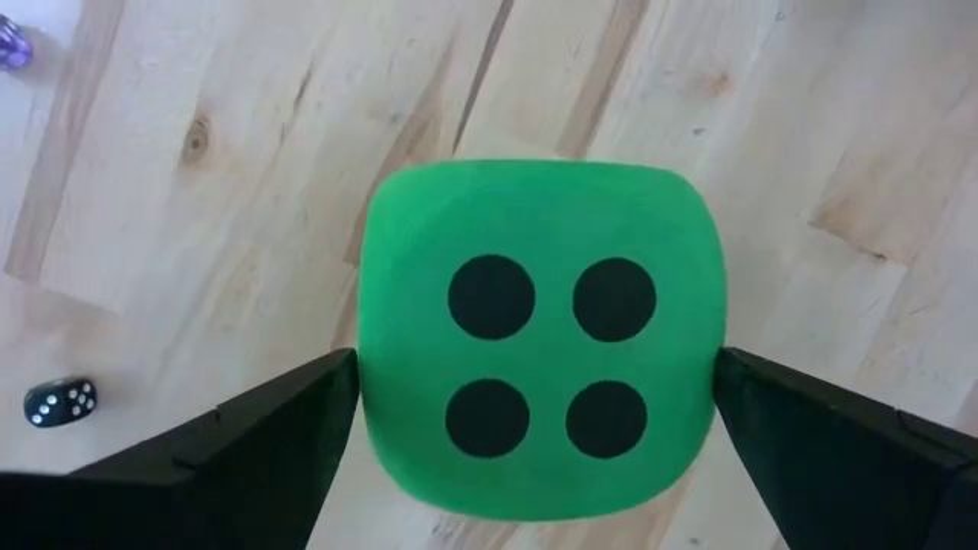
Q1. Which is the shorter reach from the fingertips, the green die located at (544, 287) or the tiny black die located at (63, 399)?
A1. That's the green die.

